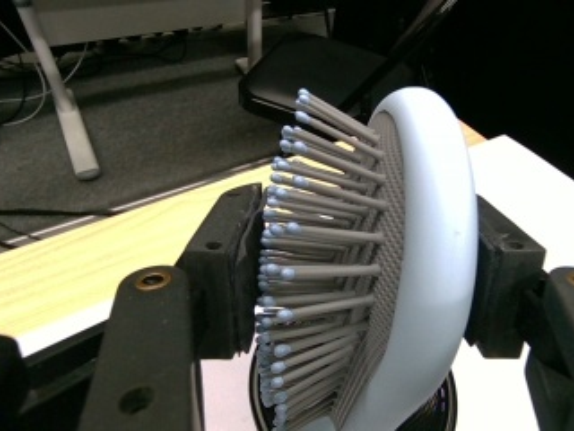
From where the picture was taken, the hairbrush at (424, 243) is about 0.07 metres away.
In this image, the depth of pixel (95, 187) is roughly 1.25 metres.
Looking at pixel (485, 315) and pixel (31, 110), the one further back is pixel (31, 110).
